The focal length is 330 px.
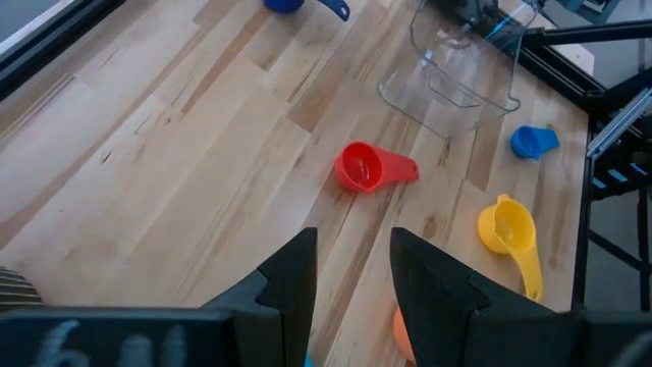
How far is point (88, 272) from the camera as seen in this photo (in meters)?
0.300

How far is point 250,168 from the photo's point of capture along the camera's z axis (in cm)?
38.3

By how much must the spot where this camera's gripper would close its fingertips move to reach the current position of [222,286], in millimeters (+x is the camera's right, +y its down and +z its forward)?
(-117, 83, 225)

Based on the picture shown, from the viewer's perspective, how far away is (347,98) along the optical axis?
1.521ft

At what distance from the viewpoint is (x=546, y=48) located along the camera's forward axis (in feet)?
2.083

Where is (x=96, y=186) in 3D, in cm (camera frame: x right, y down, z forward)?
(-23.0, 0.0, 32.5)

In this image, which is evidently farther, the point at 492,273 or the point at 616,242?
the point at 616,242

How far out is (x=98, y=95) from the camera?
0.352m

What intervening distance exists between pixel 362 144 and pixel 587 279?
42.2cm

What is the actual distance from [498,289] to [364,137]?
39.6cm

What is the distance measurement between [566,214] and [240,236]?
51.9cm

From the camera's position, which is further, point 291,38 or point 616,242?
point 616,242

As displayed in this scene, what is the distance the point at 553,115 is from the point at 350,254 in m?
0.501

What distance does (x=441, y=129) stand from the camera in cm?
50.3

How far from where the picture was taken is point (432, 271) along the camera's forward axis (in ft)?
0.242

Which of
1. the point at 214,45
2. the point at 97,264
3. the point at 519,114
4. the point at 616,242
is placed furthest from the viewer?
the point at 616,242

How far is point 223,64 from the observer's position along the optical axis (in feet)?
1.362

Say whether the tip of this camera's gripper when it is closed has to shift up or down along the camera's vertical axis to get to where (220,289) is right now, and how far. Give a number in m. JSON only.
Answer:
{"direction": "down", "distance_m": 0.085}

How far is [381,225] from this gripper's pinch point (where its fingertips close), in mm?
314

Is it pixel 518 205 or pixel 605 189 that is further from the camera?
pixel 605 189

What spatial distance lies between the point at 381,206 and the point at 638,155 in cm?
63.3

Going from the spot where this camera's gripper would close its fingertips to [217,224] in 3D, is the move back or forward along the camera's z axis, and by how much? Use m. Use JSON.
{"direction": "forward", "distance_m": 0.242}

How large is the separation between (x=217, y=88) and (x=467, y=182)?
0.369 metres

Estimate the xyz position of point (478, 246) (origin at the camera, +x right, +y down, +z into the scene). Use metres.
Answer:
(0.209, 0.083, 0.457)

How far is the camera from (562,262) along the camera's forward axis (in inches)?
19.71

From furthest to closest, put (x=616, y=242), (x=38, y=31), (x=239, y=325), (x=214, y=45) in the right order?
(x=616, y=242), (x=214, y=45), (x=38, y=31), (x=239, y=325)

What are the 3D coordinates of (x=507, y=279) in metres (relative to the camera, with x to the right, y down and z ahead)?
(0.250, 0.130, 0.455)
